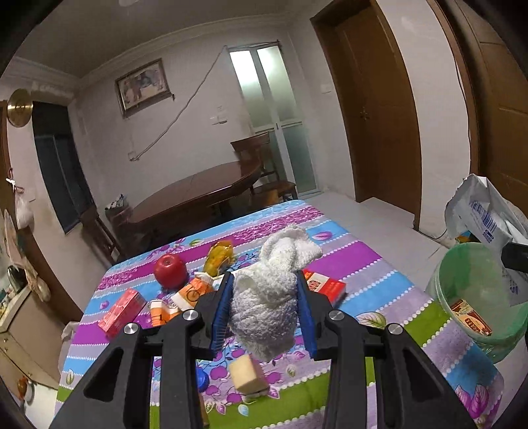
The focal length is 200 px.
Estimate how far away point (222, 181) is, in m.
1.192
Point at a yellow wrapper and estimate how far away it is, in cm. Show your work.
Pixel: (218, 257)
Endpoints: (210, 249), (228, 267)
Size in the image = √((228 - 210)² + (267 - 249)²) = 25 px
Real size ≈ 5.3 cm
Distance = focal length · real size / size in the image = 200 · 5.3 / 25 = 42.4 cm
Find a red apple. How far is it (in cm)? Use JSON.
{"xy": [170, 271], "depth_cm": 36.8}
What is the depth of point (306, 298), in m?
0.090
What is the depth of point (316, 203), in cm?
209.9
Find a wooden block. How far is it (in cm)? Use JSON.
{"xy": [246, 375], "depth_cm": 16.4}
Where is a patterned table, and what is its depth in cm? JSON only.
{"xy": [379, 274], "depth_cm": 28.0}
